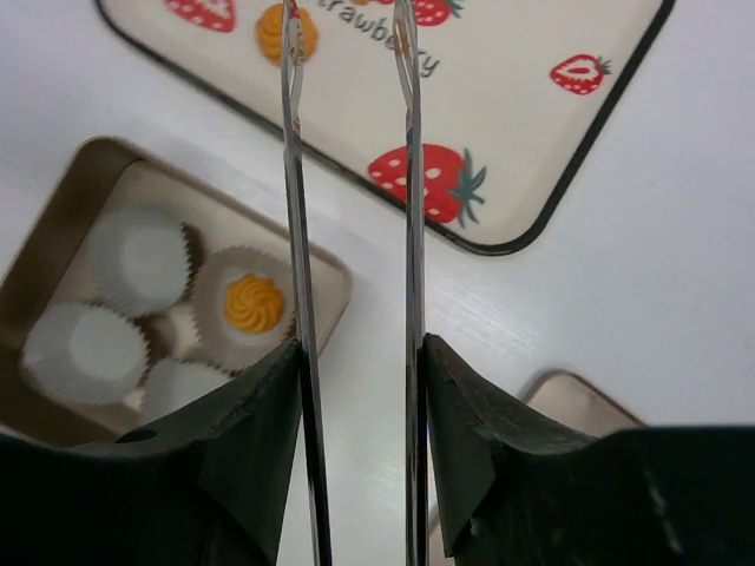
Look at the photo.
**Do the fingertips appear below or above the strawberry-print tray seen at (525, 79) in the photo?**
Below.

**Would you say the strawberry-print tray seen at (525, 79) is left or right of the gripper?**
Right.

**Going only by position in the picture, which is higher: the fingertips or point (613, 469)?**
The fingertips.

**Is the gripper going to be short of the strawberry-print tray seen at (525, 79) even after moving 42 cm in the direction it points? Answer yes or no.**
No.

